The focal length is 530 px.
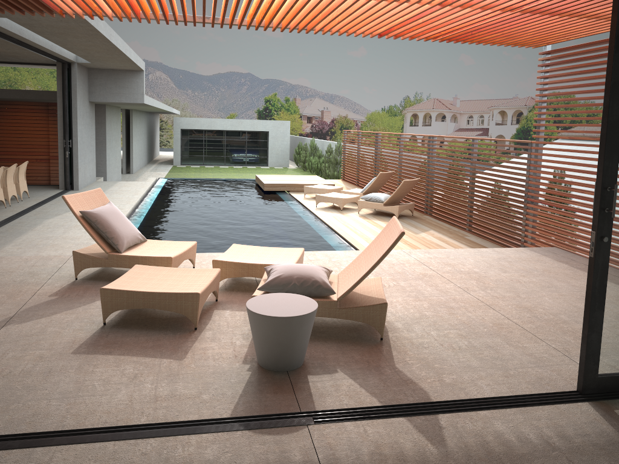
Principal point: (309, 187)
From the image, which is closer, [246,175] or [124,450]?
[124,450]

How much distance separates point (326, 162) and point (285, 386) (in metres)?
21.3

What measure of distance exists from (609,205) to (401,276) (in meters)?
2.86

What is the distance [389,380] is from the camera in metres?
3.34

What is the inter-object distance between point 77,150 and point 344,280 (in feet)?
37.5

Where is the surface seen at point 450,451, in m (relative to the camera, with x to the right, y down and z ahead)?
(0.69, 1.28, 2.60)

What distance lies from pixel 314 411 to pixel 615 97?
2410mm

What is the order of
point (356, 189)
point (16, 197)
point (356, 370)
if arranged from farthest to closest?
1. point (356, 189)
2. point (16, 197)
3. point (356, 370)

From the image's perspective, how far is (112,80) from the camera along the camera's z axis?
49.4 ft

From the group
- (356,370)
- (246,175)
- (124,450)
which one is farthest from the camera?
(246,175)

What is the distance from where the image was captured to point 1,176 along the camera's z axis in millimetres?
10625

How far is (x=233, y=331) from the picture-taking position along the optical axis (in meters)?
4.05

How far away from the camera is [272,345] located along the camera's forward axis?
336 cm

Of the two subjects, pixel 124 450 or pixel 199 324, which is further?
pixel 199 324

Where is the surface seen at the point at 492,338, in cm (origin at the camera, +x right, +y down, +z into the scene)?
(139, 115, 407)

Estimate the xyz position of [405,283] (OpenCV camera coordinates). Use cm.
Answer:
(98, 98, 546)

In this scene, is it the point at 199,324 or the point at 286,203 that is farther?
the point at 286,203

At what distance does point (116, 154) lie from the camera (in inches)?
784

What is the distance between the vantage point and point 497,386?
3302 millimetres

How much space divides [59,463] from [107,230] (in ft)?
9.97

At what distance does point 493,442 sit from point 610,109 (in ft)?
6.25

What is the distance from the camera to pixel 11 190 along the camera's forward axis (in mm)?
11118

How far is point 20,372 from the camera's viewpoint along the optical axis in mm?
3300
